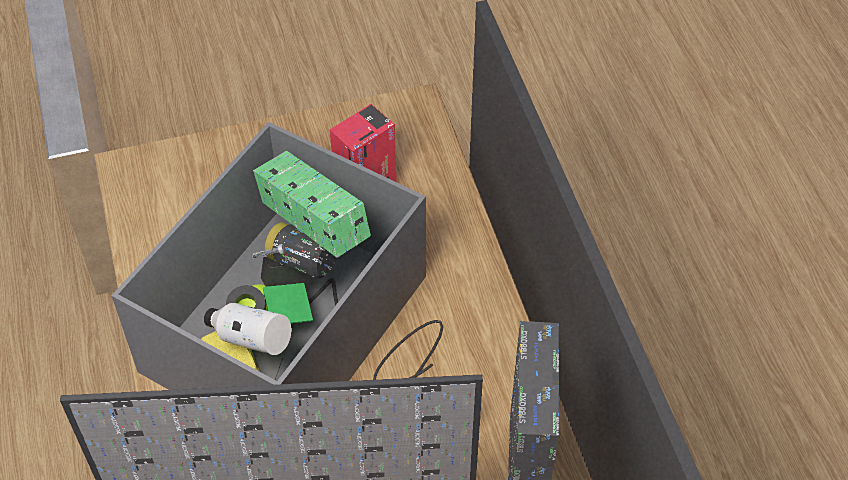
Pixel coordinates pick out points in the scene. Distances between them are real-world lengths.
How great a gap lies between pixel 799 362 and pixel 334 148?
1.499 metres

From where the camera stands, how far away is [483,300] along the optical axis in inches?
86.55

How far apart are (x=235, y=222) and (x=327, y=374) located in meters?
0.336

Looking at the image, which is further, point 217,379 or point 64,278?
point 64,278

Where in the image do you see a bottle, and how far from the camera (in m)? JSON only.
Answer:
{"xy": [250, 327], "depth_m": 1.971}

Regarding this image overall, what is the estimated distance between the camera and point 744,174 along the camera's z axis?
353.7 centimetres

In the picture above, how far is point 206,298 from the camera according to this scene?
2198 millimetres

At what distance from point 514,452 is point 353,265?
0.556 m

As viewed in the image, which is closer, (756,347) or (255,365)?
(255,365)

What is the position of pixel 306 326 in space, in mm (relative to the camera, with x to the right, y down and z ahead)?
(-193, 142, 2164)

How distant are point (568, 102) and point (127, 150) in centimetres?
162.2

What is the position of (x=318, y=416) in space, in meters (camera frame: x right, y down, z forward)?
(-0.135, 0.225, 1.678)

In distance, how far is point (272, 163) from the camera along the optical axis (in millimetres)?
2102

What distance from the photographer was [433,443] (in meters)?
1.755

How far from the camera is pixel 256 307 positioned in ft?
6.796

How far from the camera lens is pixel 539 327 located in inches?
72.35

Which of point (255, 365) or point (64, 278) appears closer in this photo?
point (255, 365)

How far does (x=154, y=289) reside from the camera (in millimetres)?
2033
